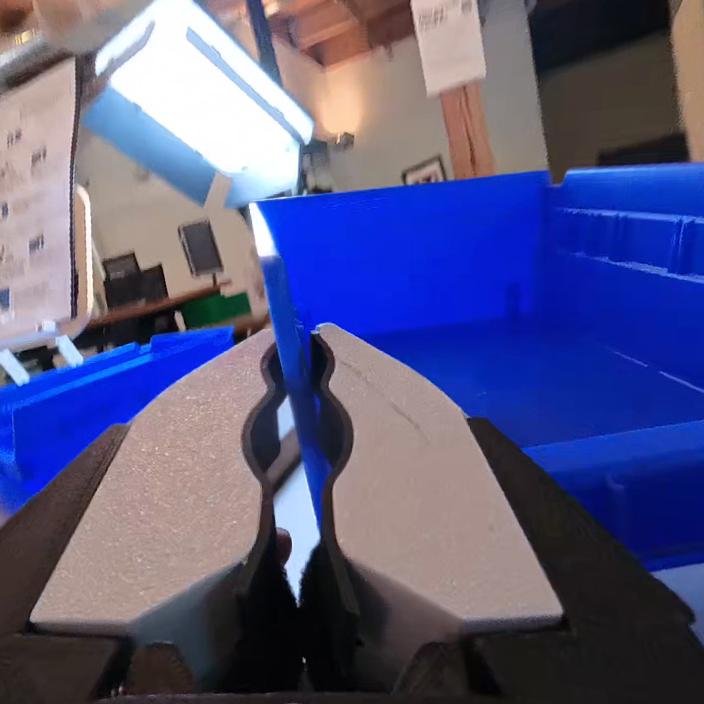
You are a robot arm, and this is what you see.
| camera depth of the spot at pixel x=564, y=568 | 71 millimeters. |
| measured depth of the stand at x=202, y=92 | 726 millimeters. |
| closer to camera (the spot at pixel x=48, y=556 vs the big blue bin at x=631, y=355) | The spot at pixel x=48, y=556. |
| true distance the stand at x=202, y=92 to the spot at pixel x=97, y=345 | 1951 millimeters. |
| the spot at pixel x=233, y=374 or the spot at pixel x=459, y=194 in front | The spot at pixel x=233, y=374. |
